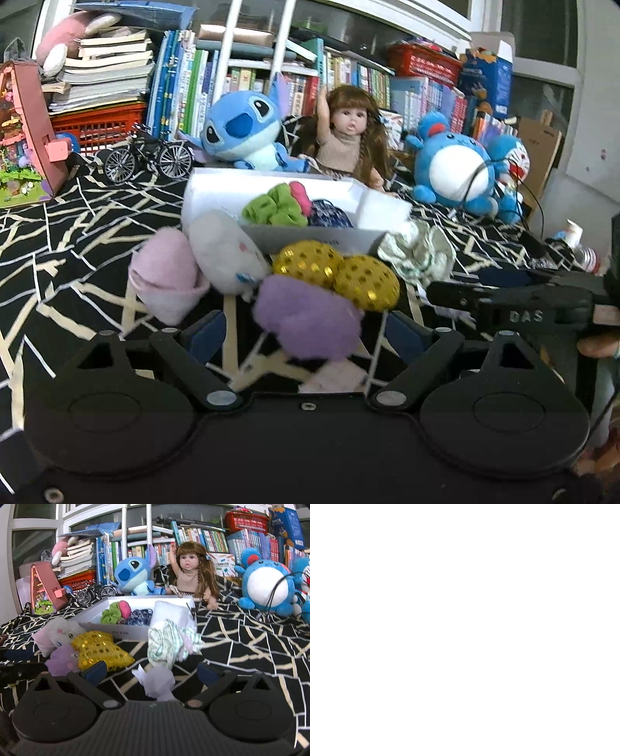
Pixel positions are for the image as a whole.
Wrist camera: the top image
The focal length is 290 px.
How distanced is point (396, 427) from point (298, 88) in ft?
2.142

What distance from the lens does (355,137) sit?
1.779ft

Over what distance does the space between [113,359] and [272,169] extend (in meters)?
0.465

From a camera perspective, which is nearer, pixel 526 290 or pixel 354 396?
pixel 354 396

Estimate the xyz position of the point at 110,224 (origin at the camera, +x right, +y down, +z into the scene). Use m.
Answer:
(-0.241, -0.024, 0.292)

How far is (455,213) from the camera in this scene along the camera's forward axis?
21.49 inches

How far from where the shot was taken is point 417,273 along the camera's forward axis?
0.959ft

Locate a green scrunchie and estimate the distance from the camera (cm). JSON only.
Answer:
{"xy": [271, 209], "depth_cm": 31.7}

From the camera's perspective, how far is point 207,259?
198 millimetres

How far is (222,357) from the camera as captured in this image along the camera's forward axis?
177 millimetres

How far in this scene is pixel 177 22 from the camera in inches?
15.03

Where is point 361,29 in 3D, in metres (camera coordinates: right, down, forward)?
(0.176, -0.711, 0.755)

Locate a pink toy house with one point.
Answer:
(28, 135)

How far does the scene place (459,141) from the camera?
22.83 inches

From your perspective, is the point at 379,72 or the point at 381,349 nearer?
the point at 381,349

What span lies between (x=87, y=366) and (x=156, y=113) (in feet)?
1.788

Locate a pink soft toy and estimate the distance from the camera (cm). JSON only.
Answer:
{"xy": [167, 271], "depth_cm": 18.4}

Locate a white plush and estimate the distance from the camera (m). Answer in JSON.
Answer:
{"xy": [229, 252], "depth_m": 0.202}

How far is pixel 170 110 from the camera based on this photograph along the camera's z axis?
1.544ft

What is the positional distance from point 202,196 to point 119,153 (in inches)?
8.03

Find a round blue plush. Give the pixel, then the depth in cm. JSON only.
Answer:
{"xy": [454, 170], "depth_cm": 56.3}

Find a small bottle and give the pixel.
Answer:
[586,259]

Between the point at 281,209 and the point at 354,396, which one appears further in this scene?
the point at 281,209
